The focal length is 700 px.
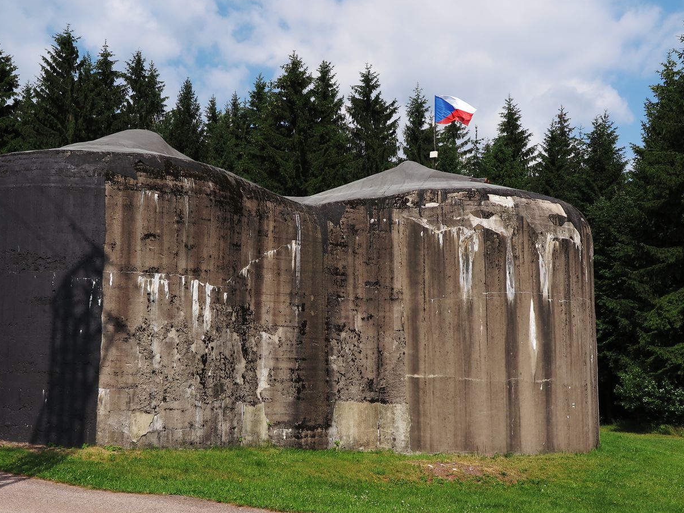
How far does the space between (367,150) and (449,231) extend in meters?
30.2

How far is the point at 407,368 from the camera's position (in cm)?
1641

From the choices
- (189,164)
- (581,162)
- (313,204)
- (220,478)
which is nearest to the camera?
(220,478)

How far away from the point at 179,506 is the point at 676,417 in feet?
81.2

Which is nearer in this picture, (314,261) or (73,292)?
(73,292)

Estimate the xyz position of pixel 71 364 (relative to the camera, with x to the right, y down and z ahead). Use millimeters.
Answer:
(-4993, 1992, 12728)

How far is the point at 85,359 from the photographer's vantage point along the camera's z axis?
41.9ft

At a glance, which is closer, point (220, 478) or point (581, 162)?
point (220, 478)

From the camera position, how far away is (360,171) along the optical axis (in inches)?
1694

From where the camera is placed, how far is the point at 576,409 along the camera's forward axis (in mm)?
17128

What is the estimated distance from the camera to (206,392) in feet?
46.1

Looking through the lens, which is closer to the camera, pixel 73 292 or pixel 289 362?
pixel 73 292

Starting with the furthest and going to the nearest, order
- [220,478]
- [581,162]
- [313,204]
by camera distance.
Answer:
[581,162]
[313,204]
[220,478]

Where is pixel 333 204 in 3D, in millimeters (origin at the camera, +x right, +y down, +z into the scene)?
(-216, -1281, 17329)

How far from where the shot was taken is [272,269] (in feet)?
51.5

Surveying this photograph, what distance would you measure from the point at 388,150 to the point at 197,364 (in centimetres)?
3287

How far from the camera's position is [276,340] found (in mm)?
15584

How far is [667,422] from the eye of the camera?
96.2ft

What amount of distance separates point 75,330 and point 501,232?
31.7 ft

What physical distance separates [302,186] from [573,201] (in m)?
16.1

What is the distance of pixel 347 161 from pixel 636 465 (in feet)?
80.5

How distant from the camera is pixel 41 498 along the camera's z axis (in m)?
9.60

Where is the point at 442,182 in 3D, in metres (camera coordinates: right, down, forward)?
(2.61, -1.93, 18.45)
